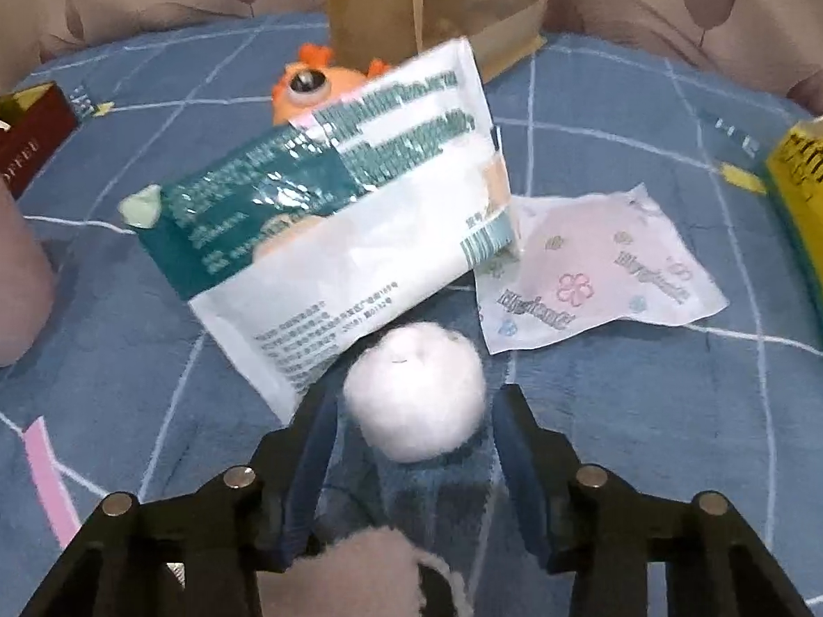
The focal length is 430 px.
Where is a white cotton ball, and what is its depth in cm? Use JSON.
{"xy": [414, 391], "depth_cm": 11.4}
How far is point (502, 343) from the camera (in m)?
0.148
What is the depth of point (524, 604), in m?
0.102
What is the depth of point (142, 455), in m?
0.129
